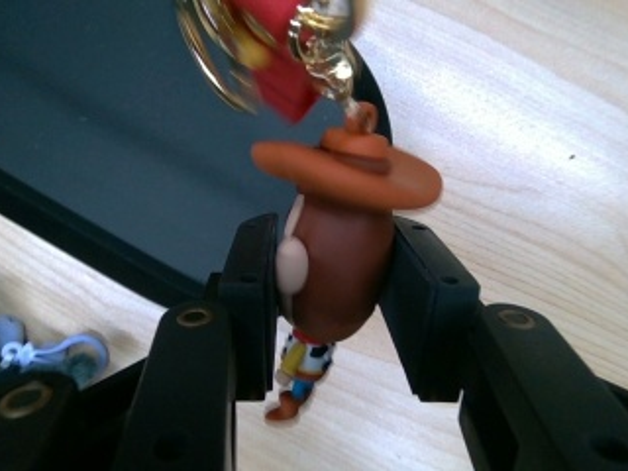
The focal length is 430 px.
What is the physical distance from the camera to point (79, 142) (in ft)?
0.740

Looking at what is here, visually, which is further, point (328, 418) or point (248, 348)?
point (328, 418)

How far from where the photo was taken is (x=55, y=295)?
9.28 inches

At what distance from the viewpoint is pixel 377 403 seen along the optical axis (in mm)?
230

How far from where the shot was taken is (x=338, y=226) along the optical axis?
8.5 centimetres

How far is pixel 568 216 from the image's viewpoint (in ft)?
0.718

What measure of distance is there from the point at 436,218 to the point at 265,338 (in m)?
0.164

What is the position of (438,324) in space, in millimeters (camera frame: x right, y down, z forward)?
(22, 16, 76)

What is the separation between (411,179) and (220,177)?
0.161 metres

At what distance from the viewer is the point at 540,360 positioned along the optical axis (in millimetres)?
62

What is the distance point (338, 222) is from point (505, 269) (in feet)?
0.548

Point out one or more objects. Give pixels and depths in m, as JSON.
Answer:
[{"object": "cowboy figure keychain", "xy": [334, 263], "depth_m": 0.087}]

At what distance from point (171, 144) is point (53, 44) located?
8.5cm

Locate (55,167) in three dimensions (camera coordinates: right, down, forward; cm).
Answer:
(-14.2, -3.7, 22.8)

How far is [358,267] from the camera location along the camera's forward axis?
0.088 metres

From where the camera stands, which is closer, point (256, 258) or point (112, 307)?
point (256, 258)

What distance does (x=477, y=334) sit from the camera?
0.073m
